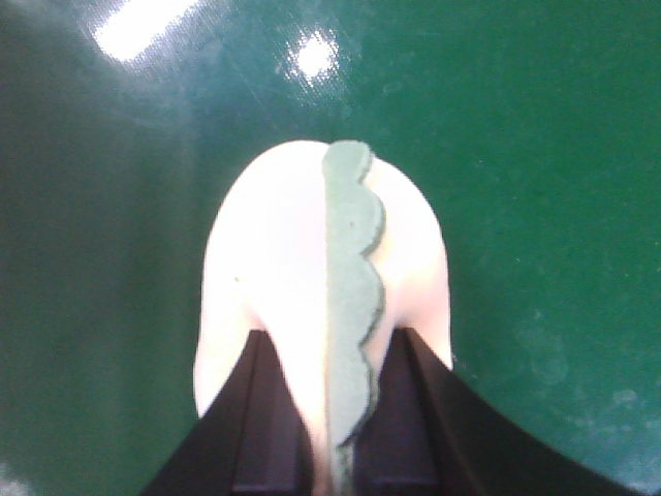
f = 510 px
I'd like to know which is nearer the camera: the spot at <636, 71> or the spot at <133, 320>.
the spot at <636, 71>

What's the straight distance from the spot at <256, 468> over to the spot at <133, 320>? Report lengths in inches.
5.4 in

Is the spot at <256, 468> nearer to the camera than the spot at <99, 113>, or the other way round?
the spot at <256, 468>

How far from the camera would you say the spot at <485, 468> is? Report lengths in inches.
2.6 in

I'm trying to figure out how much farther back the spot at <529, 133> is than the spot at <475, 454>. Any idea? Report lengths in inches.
4.0 in

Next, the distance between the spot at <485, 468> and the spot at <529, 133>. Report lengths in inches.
5.2 in

